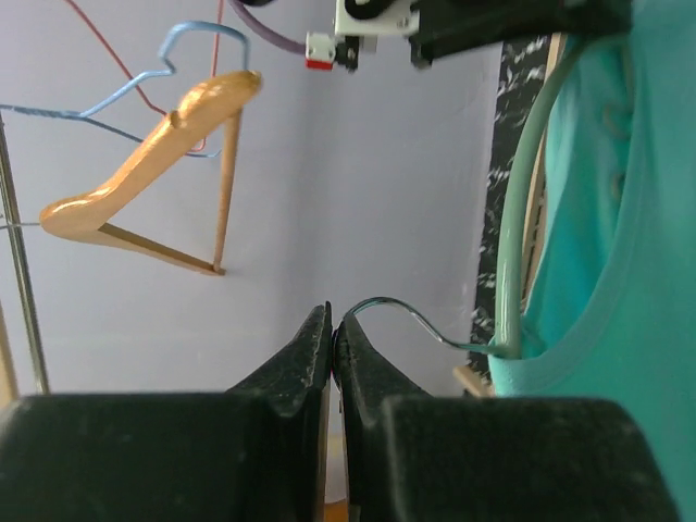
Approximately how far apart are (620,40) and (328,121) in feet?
1.32

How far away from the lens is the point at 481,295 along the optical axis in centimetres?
66.4

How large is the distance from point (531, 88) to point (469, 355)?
410 mm

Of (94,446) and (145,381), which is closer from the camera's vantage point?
(94,446)

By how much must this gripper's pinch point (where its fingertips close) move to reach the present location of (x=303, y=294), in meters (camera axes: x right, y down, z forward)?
(-0.053, 0.027, 0.499)

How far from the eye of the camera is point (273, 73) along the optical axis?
22.10 inches

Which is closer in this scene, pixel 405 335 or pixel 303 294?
pixel 303 294

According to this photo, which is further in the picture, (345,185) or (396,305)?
(396,305)

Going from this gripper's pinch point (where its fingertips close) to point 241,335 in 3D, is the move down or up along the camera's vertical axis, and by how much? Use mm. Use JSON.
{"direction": "down", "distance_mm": 89}

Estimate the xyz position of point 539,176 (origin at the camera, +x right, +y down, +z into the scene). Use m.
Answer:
(0.224, -0.098, 0.475)

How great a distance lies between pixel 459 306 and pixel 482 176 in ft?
0.69

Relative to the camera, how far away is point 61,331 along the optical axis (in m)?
0.58

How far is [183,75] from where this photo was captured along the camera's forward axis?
1.773 ft

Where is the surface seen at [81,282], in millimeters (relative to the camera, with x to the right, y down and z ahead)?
(-349, 25, 569)

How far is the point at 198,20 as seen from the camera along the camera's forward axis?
0.53m

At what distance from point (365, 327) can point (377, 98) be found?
1.134ft

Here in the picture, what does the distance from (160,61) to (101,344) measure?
0.39 m

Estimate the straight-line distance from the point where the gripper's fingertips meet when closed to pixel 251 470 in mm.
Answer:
112

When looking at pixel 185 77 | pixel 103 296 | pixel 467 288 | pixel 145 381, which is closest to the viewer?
pixel 185 77

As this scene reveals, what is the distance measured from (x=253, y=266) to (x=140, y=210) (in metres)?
0.17

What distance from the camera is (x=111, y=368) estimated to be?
1.991 ft

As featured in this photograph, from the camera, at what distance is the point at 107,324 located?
0.59 meters

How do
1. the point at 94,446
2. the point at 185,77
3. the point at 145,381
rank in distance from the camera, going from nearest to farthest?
the point at 94,446 < the point at 185,77 < the point at 145,381

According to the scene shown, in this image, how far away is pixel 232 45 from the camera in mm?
537

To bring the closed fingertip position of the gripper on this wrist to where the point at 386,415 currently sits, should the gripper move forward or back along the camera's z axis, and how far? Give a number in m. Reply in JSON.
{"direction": "back", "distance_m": 0.115}

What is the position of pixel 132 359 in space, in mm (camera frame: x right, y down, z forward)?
(-300, 138, 612)

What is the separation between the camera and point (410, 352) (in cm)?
70.9
